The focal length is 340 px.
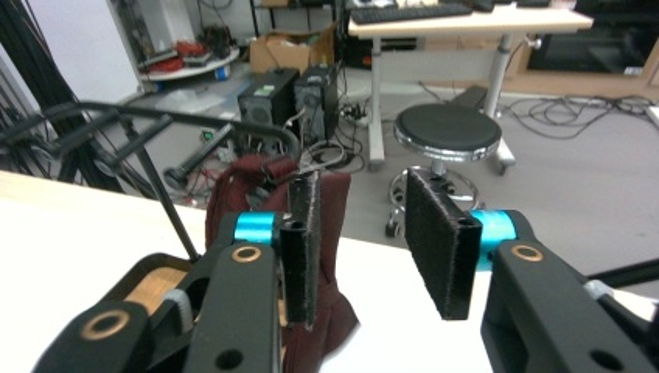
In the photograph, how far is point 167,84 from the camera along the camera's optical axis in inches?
103.18

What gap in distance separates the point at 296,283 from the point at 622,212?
1.69 metres

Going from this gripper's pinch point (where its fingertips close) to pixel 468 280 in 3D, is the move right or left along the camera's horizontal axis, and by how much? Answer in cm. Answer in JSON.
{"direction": "right", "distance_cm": 2.3}

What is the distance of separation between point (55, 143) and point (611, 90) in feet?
8.79

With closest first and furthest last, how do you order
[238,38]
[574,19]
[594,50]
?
[574,19] → [594,50] → [238,38]

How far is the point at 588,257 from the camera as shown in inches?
45.34

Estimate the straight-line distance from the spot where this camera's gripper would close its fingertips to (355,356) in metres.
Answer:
0.20

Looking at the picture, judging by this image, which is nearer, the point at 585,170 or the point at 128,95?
the point at 585,170

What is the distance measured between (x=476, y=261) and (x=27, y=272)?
1.518ft

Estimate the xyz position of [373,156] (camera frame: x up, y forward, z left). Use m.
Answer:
(0.142, 1.608, -0.212)

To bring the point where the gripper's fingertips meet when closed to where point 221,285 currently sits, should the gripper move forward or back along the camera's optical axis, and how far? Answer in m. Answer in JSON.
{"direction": "back", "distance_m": 0.054}

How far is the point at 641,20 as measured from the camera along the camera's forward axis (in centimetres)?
184.0

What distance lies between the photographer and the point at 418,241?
0.322ft

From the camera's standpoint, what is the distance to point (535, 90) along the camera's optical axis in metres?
2.19

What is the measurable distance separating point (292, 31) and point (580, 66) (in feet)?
6.56

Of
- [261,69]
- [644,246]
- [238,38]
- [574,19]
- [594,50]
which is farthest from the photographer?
[238,38]

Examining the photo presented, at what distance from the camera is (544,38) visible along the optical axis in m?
2.04

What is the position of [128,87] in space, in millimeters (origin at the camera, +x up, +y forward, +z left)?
(632, 2158, 1292)

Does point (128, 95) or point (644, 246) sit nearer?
point (644, 246)

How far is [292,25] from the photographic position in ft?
9.42

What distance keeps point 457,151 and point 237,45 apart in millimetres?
2576

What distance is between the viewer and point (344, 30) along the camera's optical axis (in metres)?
2.47

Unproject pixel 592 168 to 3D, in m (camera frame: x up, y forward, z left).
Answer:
(0.080, 1.541, -1.213)

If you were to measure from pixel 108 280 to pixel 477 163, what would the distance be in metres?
1.59

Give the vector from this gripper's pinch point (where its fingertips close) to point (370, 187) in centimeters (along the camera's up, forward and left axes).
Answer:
(0.1, 139.8, -17.6)

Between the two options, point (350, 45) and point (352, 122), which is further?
point (350, 45)

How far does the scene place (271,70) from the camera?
5.644ft
